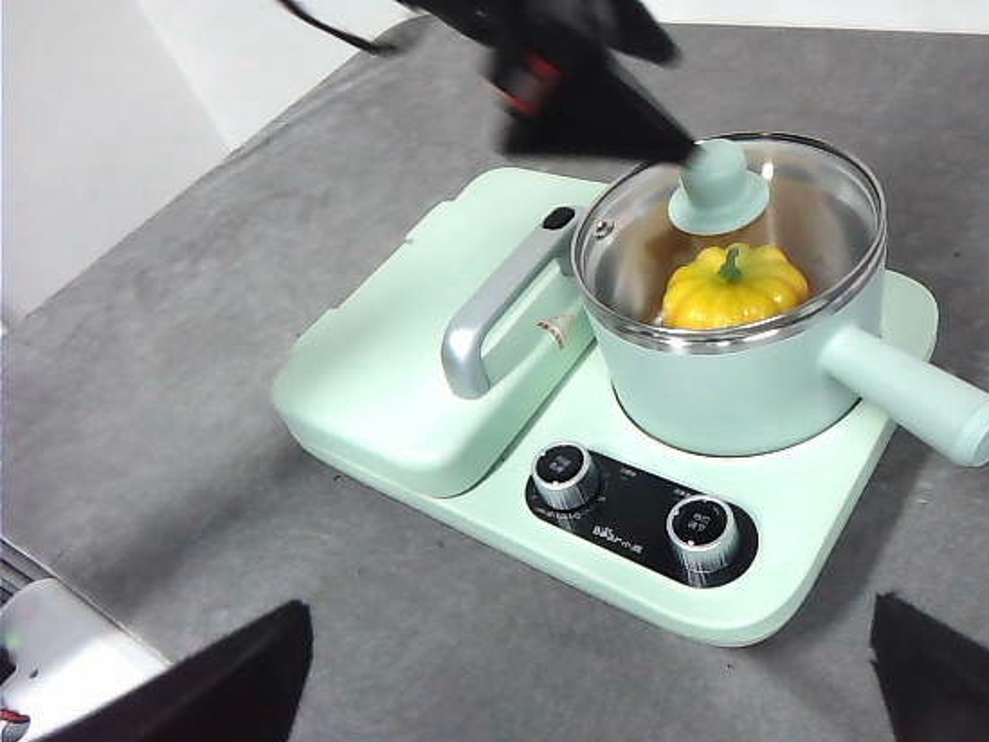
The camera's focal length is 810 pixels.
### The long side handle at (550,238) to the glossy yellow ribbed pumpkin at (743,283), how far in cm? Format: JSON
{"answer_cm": 11.7}

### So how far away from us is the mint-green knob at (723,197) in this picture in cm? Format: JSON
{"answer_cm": 38.0}

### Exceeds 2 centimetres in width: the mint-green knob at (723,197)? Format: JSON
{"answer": true}

